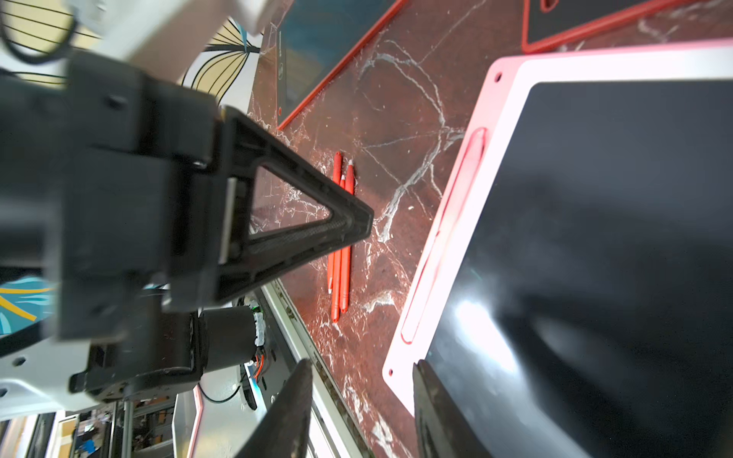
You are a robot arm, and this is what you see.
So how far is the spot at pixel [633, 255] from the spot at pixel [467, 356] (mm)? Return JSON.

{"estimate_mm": 78}

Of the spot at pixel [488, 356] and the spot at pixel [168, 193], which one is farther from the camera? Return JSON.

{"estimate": "spot at pixel [488, 356]"}

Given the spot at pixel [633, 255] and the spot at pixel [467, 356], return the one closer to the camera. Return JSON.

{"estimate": "spot at pixel [633, 255]"}

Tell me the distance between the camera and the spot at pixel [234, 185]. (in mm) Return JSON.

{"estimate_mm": 91}

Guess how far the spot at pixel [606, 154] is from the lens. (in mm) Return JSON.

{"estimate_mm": 98}

